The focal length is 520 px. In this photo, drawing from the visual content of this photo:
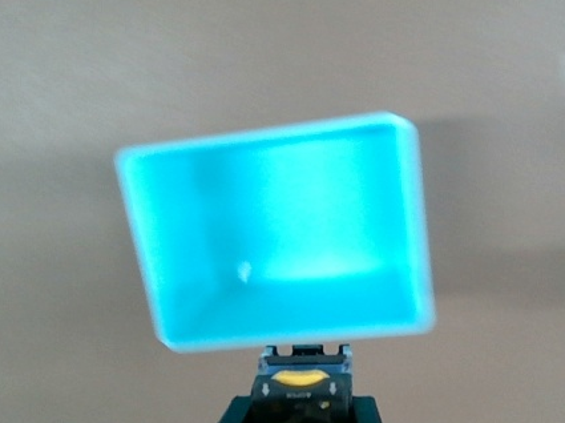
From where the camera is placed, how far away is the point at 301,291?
0.311m

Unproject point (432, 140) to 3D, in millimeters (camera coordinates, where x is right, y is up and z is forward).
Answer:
(89, 42, 299)

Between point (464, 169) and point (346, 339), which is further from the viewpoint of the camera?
point (346, 339)

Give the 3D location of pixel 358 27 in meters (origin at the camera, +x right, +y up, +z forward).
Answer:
(0.044, 0.105, 0.294)

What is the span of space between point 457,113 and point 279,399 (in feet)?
0.707

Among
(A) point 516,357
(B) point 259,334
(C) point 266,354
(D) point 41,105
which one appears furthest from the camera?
(D) point 41,105

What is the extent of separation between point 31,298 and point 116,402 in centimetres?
9.4

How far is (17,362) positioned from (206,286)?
167 mm

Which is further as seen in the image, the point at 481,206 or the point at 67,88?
the point at 67,88

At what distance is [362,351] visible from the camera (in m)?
0.336

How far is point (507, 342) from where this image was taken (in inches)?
12.46

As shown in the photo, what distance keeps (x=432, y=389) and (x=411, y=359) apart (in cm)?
2.6

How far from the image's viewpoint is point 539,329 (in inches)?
12.24

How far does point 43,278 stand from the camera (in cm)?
36.8

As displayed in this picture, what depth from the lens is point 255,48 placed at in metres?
0.307

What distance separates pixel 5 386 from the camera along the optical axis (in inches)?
15.51

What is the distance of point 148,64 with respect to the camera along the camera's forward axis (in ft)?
1.056
